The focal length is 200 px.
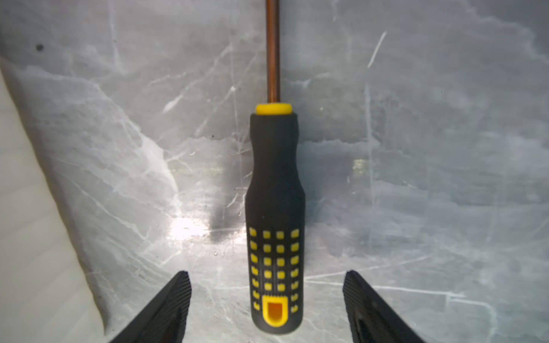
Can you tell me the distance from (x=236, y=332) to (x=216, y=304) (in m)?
0.025

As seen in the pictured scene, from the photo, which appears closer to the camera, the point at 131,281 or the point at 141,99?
the point at 141,99

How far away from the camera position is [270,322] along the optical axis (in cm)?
8.5

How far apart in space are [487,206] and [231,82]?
0.411ft

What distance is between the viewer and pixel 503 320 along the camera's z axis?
11.1 cm

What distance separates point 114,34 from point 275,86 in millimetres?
69

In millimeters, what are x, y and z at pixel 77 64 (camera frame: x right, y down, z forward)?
(-86, -44, 86)

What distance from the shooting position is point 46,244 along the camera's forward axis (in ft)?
0.324

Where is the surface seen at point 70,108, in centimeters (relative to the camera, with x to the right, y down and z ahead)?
(-9.5, -2.8, 9.2)

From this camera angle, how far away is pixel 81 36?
0.082m

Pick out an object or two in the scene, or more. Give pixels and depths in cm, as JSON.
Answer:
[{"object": "screwdriver", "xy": [275, 210], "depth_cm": 7.3}]

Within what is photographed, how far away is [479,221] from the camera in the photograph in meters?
0.093

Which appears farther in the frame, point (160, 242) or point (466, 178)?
point (160, 242)

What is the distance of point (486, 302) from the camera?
0.353 feet

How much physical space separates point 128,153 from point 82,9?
0.055m

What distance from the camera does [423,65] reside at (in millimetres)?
76

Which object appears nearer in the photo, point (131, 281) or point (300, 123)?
point (300, 123)

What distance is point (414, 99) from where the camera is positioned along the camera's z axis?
0.080 meters
